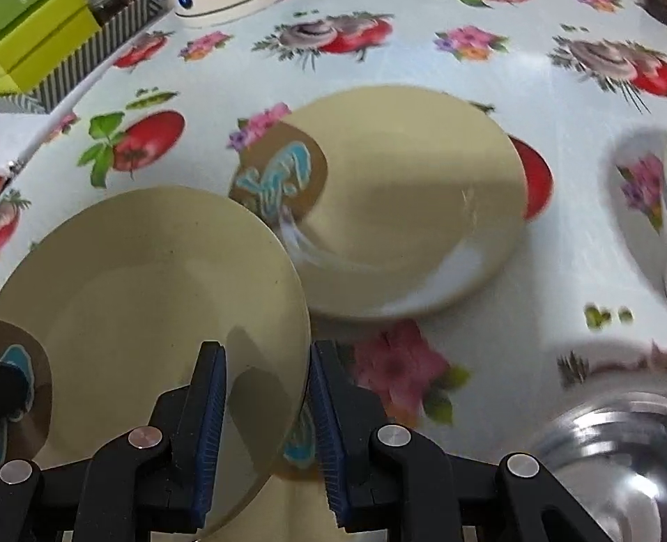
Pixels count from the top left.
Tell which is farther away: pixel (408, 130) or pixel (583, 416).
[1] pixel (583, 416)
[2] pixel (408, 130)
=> [2]
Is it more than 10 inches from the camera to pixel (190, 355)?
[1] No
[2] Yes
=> [1]
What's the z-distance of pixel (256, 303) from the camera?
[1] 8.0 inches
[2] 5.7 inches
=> [2]
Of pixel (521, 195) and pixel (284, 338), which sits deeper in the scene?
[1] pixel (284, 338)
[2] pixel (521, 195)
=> [2]
